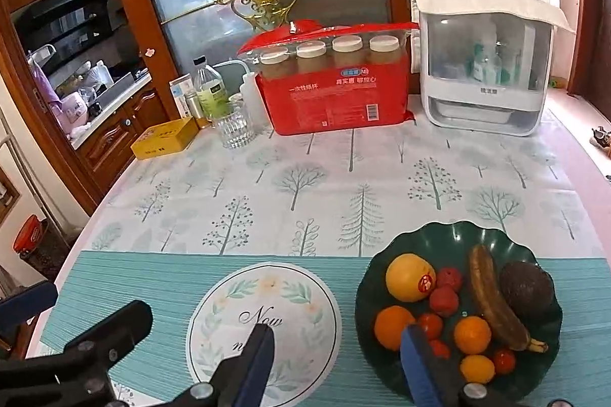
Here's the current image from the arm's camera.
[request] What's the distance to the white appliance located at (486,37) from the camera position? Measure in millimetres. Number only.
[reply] 416
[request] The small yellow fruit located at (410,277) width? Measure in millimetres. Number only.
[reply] 54
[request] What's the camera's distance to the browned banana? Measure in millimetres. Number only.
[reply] 290
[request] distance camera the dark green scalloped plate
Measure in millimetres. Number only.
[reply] 383
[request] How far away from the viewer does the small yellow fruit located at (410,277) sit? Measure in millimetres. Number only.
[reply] 322
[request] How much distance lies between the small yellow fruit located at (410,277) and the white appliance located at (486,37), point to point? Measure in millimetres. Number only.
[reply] 469
